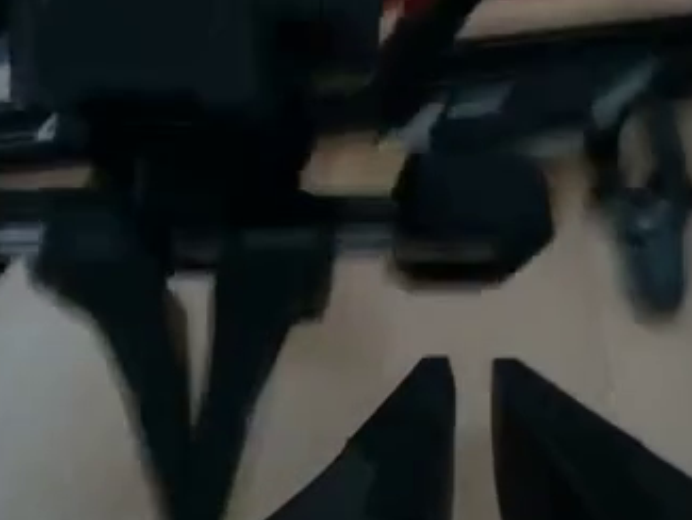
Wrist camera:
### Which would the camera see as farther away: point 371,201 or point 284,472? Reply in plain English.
Comparing how far point 371,201 and point 284,472 are from the camera, the farther is point 284,472.

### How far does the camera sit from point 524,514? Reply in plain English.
The range from the camera to point 524,514 is 8.5 cm.

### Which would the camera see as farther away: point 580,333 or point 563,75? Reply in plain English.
Given point 580,333 and point 563,75, the farther one from the lens is point 563,75.

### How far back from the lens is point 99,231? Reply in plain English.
The range from the camera to point 99,231 is 17.1 cm.

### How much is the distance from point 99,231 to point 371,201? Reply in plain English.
In the real scene, point 99,231 and point 371,201 are separated by 6.7 cm, point to point.

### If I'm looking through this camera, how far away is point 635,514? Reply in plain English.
The z-distance from the camera to point 635,514 is 5.8 cm.

